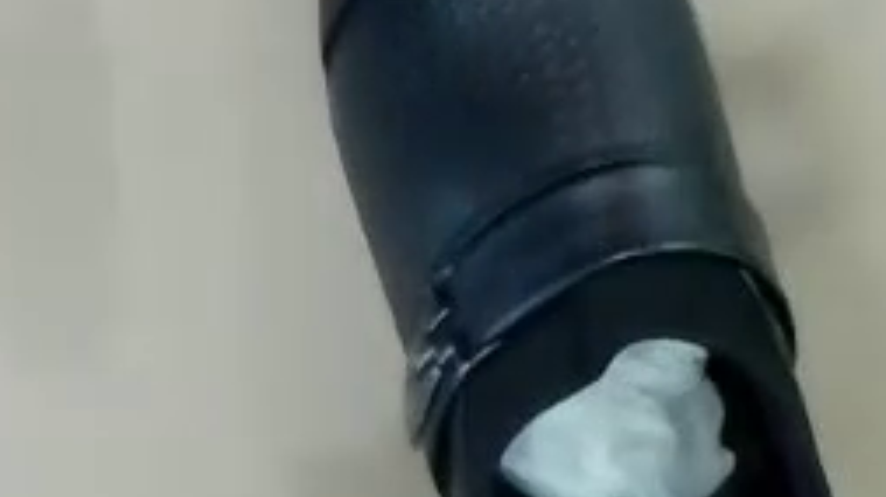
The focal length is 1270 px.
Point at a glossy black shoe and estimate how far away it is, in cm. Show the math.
Pixel: (530, 134)
Edge pixels: (394, 313), (746, 206)
Span in pixels = sqrt((746 - 394)^2 + (313 - 206)^2) = 368 px
Actual span ≈ 7.8 cm
Distance = focal length * actual span / span in pixels = 1270 * 7.8 / 368 = 26.9 cm
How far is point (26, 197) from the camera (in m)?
0.32
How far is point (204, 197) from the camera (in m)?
0.32
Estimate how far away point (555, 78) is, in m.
0.25
